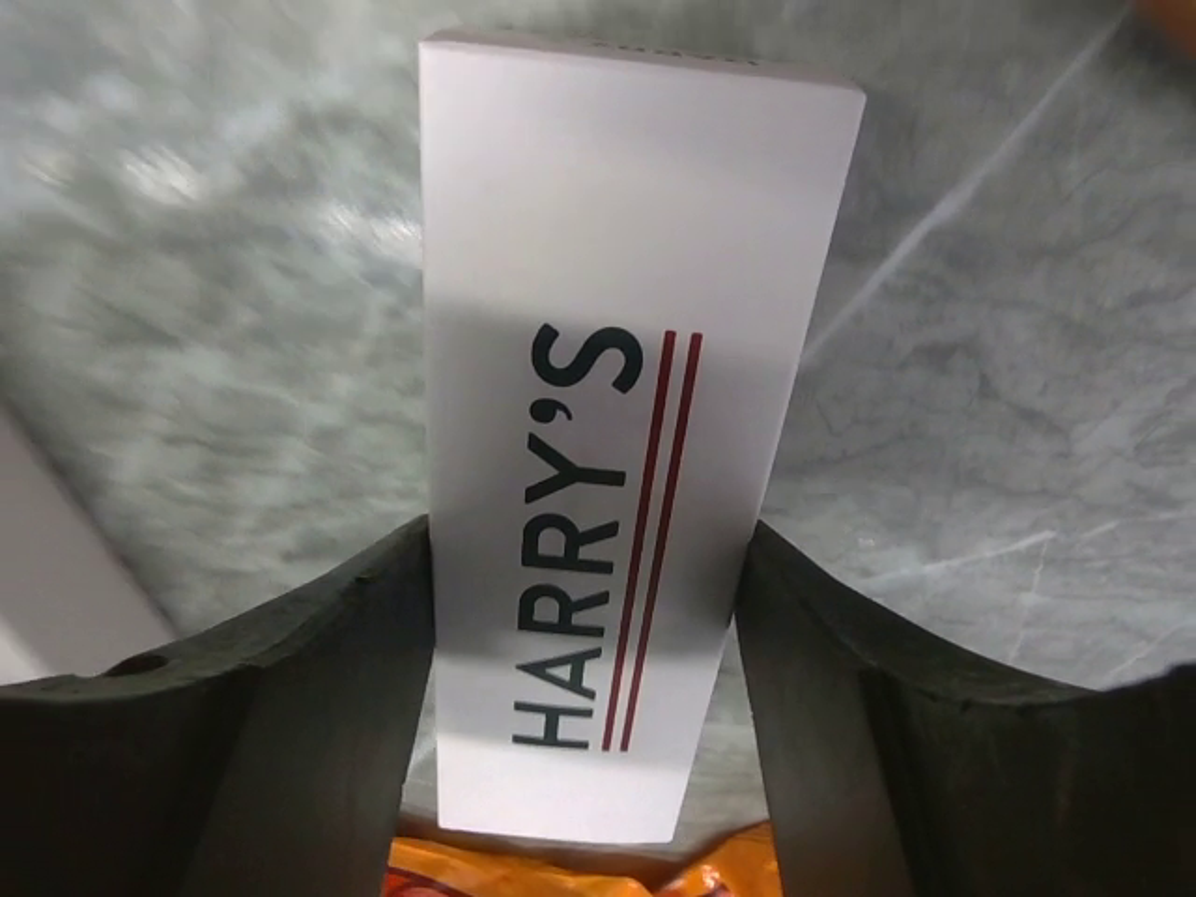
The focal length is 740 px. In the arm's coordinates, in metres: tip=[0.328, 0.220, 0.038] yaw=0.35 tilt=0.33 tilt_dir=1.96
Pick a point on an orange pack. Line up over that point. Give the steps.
Orange pack: pixel (425, 869)
Where the gripper would land: (586, 535)
Gap right in the picture ~ -0.055 m
Gap up in the picture ~ -0.145 m
Picture right, in the arm's axes = (cos(yaw), sin(yaw)) = (cos(0.35), sin(0.35)) = (0.939, 0.343)
Picture up, in the arm's axes = (-sin(yaw), cos(yaw)) = (-0.343, 0.939)
Move = gap right * picture right + gap up * picture up = -0.055 * (0.939, 0.343) + (-0.145) * (-0.343, 0.939) = (-0.002, -0.155) m
New position = tip + move = (0.328, 0.220) + (-0.002, -0.155) = (0.326, 0.065) m
Length of the move = sqrt((-0.002)**2 + (-0.155)**2) = 0.155 m
Lined up to begin with (within 0.02 m)? 0.155 >= 0.02, so no
